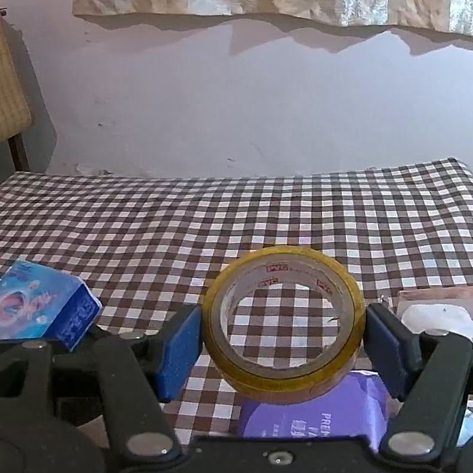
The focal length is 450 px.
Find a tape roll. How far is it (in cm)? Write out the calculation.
Position in the image: (269, 267)
Endpoints: (203, 324), (364, 324)
Apparent size = 364 - 203 = 161 px
True size ≈ 4.5 cm
Depth = focal length * true size / apparent size = 450 * 4.5 / 161 = 12.6 cm
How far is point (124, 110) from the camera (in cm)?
120.5
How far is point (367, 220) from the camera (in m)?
0.59
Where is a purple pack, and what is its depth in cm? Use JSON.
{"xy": [352, 407], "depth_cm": 25.8}
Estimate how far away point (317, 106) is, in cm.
112.3
